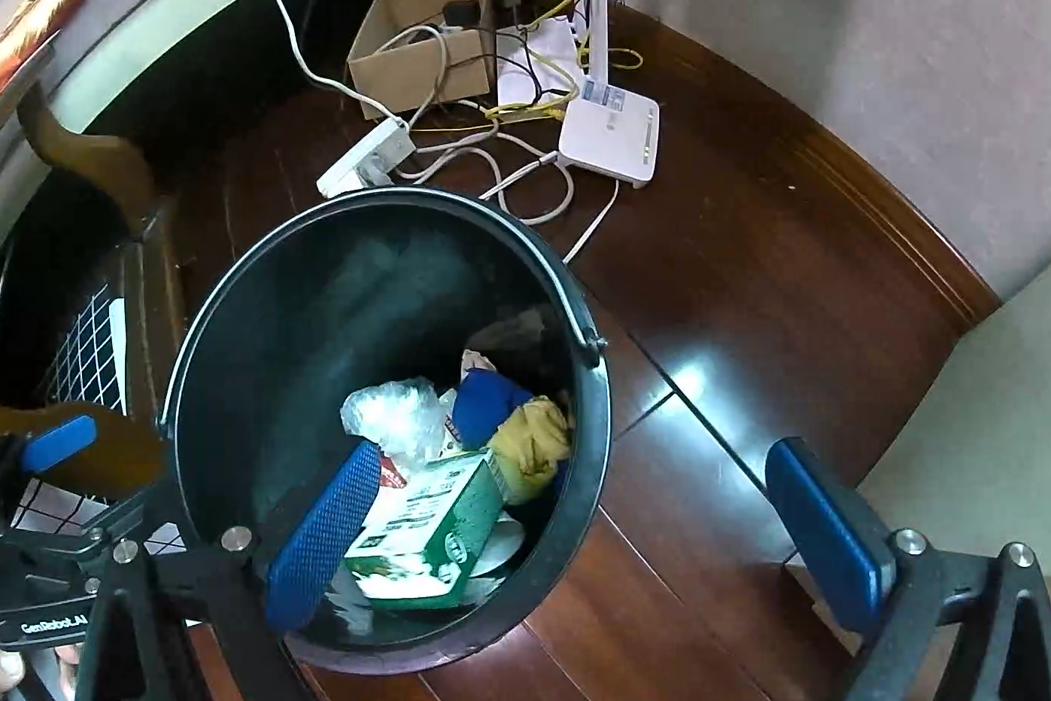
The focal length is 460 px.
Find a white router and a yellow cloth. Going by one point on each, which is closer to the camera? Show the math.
White router: pixel (612, 135), depth ≈ 51.0 cm
Yellow cloth: pixel (533, 440), depth ≈ 31.1 cm
Comparison: 31.1 < 51.0
Answer: yellow cloth
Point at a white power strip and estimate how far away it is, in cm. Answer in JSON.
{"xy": [368, 157], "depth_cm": 50.3}
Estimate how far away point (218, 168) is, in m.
0.63
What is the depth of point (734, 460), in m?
0.38
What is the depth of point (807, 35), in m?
0.39
